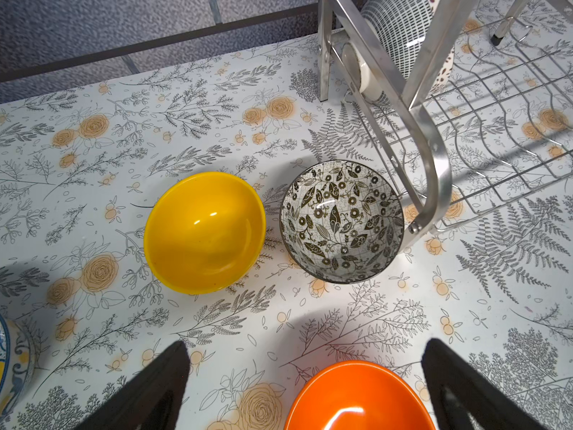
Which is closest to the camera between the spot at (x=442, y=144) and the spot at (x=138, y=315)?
spot at (x=442, y=144)
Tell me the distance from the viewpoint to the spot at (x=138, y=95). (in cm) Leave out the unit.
37.8
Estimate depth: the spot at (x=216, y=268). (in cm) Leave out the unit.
26.2
